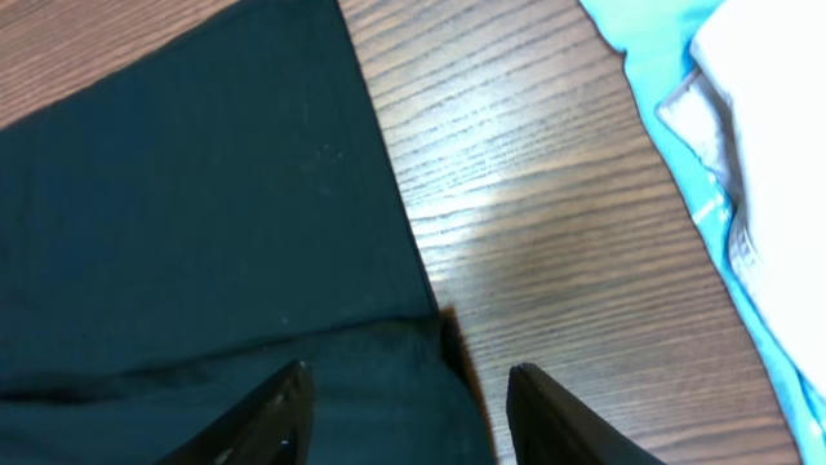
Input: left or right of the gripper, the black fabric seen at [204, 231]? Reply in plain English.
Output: Looks like left.
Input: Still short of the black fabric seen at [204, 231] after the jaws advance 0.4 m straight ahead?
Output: no
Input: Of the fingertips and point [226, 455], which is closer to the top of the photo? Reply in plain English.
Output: The fingertips are closer to the top edge than point [226, 455].
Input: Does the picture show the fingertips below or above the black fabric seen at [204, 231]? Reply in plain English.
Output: The fingertips appear below the black fabric seen at [204, 231] in the picture.
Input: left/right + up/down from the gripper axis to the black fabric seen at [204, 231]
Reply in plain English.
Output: Go 0.138 m left and 0.046 m down.
